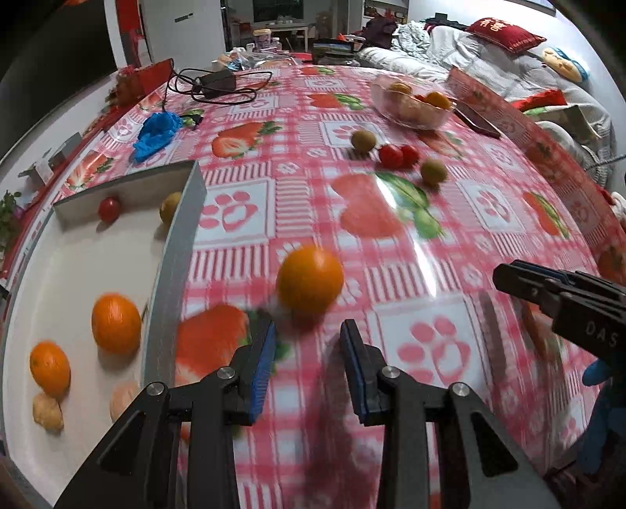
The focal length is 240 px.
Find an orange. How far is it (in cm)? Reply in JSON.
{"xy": [309, 279], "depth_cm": 11.1}
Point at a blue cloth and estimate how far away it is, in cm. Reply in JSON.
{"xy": [156, 129], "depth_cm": 25.6}
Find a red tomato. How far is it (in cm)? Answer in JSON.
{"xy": [108, 209], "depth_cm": 16.2}
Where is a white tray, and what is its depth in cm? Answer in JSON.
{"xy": [171, 266], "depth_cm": 12.2}
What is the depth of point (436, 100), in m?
0.23
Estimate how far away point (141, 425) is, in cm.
4.8
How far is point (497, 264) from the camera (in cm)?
15.0
